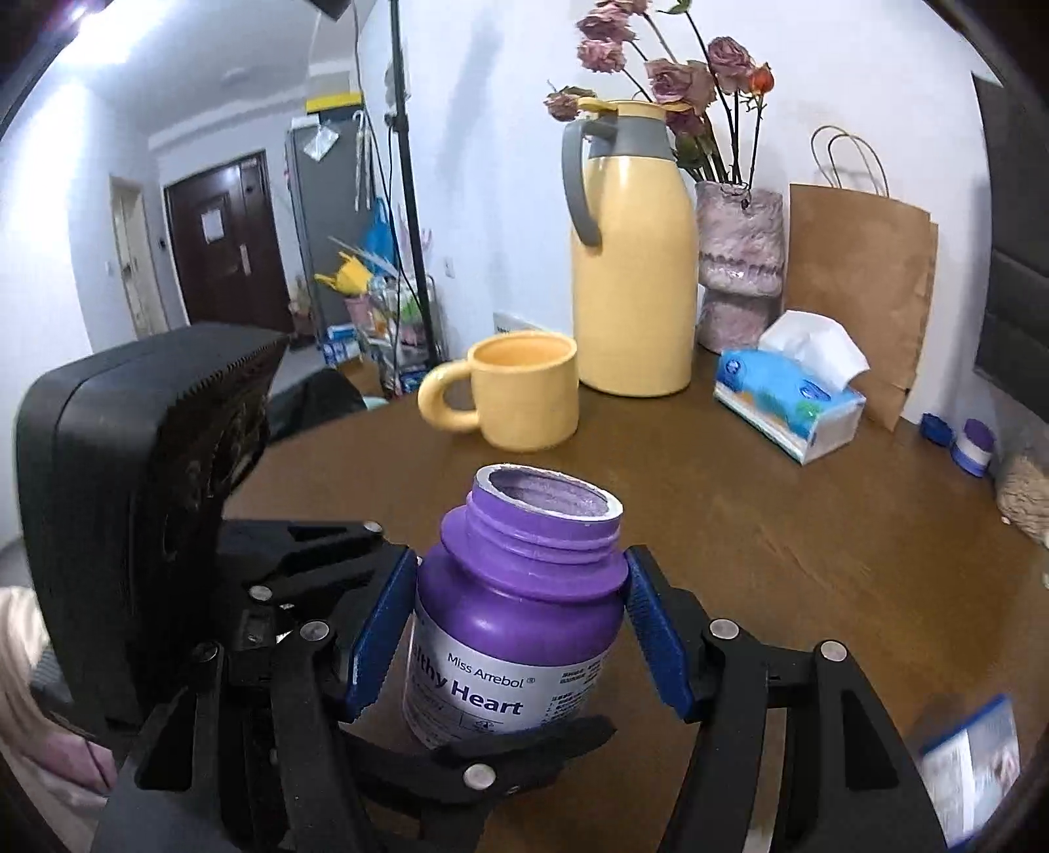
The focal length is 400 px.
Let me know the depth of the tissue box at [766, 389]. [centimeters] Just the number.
31.4
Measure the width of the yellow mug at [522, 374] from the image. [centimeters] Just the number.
13.5
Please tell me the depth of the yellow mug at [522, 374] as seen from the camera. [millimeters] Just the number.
305
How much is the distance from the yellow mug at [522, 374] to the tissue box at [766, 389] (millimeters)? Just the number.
222
